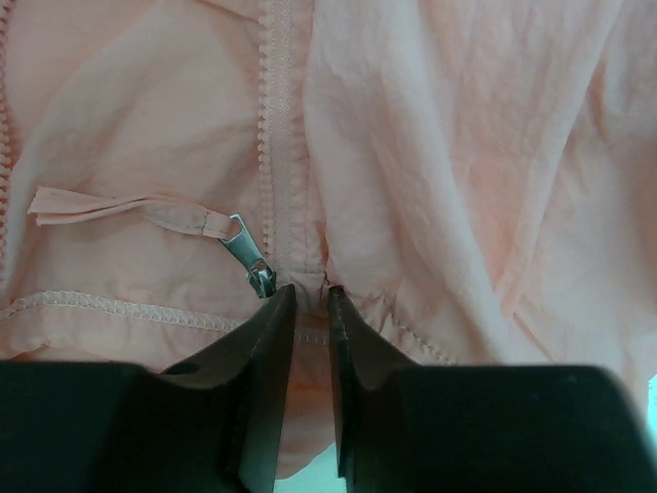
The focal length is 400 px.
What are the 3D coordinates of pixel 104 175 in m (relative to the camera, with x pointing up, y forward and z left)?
(0.025, 0.127, 0.072)

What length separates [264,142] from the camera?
0.410ft

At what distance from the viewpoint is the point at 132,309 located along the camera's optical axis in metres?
0.14

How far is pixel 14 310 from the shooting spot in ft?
0.44

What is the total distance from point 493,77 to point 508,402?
0.12 meters

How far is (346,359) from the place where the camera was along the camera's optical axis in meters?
0.08

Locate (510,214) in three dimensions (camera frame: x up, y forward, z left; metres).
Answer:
(0.013, 0.135, -0.061)

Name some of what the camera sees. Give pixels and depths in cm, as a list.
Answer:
- metal zipper slider [241,252]: 13.4 cm
- zipper teeth [269,123]: 12.4 cm

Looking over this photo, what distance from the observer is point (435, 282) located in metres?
0.13

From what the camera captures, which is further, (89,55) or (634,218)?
(634,218)

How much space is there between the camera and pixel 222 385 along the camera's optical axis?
0.05 m

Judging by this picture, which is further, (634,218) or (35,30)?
(634,218)

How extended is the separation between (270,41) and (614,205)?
0.420 ft

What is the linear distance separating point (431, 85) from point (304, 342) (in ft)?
0.31

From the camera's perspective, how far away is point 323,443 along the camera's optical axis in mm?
147

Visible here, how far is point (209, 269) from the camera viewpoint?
13.8 cm

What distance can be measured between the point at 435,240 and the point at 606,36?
0.08 m
